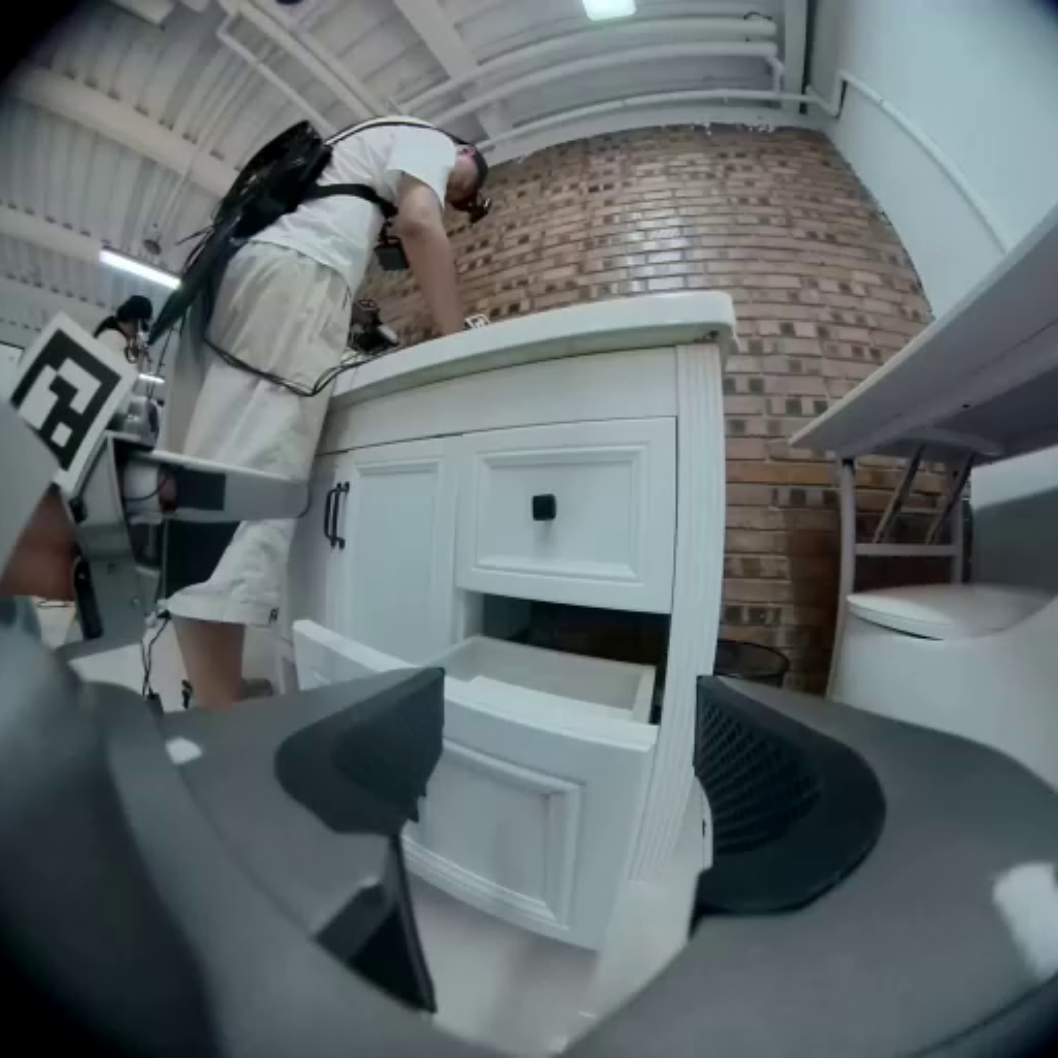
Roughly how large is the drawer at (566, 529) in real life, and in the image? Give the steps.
Physical span ~ 21.2 cm
Edge pixels: (566, 424), (566, 602)
Apparent span = 602 - 424 = 178 px
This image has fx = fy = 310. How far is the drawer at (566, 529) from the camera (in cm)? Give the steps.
Depth = focal length * physical span / apparent span = 310 * 21.2 / 178 = 36.9 cm
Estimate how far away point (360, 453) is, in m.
0.511
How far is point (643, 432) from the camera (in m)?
0.333
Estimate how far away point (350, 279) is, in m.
0.456
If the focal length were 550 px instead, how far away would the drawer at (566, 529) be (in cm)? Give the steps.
Depth = focal length * physical span / apparent span = 550 * 21.2 / 178 = 65.5 cm
